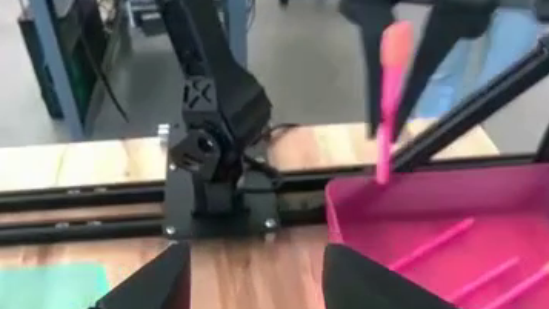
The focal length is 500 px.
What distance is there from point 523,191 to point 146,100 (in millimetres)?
1862

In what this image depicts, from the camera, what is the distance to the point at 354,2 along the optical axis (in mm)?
305

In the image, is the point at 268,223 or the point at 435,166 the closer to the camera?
the point at 268,223

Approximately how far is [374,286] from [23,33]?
2.172 m

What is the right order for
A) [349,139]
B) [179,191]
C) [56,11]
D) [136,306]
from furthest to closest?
[56,11]
[349,139]
[179,191]
[136,306]

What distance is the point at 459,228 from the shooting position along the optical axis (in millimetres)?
544

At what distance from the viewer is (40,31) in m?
1.457

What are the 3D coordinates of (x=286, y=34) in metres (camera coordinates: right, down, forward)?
(0.056, -0.639, 2.730)

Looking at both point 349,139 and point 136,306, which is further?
point 349,139

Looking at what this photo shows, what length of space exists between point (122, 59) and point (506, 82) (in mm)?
2272

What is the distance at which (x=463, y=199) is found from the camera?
552mm

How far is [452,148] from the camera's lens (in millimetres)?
665

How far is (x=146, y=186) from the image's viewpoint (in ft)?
1.932

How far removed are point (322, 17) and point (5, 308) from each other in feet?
8.636

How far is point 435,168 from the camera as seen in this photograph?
598 millimetres

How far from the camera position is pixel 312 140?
2.219 feet

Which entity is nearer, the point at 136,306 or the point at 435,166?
the point at 136,306

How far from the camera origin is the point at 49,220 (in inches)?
21.74

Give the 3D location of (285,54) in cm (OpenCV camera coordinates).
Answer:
(4.5, -49.7, 254.7)

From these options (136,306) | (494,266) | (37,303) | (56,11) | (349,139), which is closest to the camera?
(136,306)

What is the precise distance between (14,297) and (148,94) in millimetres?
1831

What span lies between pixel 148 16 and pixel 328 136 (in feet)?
7.157

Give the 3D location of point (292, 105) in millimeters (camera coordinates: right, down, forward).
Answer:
(73, -211, 2200)
